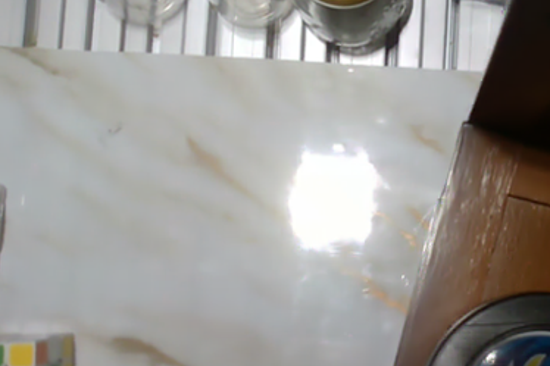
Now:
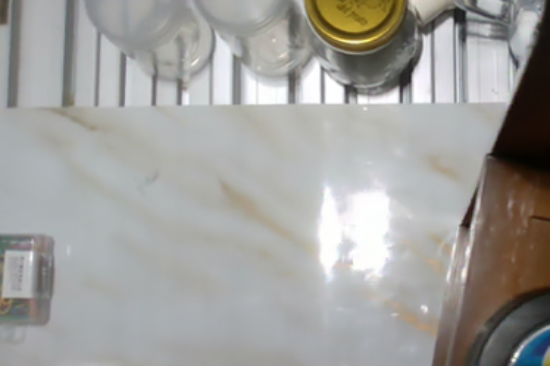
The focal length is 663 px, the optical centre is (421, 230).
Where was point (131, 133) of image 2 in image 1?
[94, 79]
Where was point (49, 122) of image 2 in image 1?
[7, 63]
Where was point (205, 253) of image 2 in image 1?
[167, 213]
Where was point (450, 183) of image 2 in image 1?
[433, 155]
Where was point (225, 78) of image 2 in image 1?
[199, 27]
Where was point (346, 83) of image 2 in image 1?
[328, 40]
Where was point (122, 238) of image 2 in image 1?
[79, 192]
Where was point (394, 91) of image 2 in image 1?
[380, 53]
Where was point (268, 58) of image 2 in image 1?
[246, 7]
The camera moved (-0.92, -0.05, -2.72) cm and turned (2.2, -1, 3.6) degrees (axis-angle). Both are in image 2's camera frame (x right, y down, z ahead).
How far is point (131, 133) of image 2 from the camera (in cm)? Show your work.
Match in image 1: (94, 79)
Lens distortion: small
Corrected for the turn = (94, 79) rotated by (-2.2, 1, -3.6) degrees = (103, 127)
Disparity in x = 103 - 131 = -28 px
Pixels from centre = 103 - 421 = -318 px
Depth = (focal length · move right - pixels from centre · move ahead) / disparity = (663 · (-0.92) - (-318) · (-2.72)) / (-28) = (-609.96 - 864.96) / (-28) = -1474.92 / (-28) = 52.7 cm
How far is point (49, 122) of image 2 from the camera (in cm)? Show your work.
Match in image 1: (7, 63)
Lens distortion: small
Corrected for the turn = (7, 63) rotated by (-2.2, 1, -3.6) degrees = (17, 117)
Disparity in x = 17 - 49 = -32 px
Pixels from centre = 17 - 421 = -404 px
Depth = (focal length · move right - pixels from centre · move ahead) / disparity = (663 · (-0.92) - (-404) · (-2.72)) / (-32) = (-609.96 - 1098.88) / (-32) = -1708.84 / (-32) = 53.4 cm
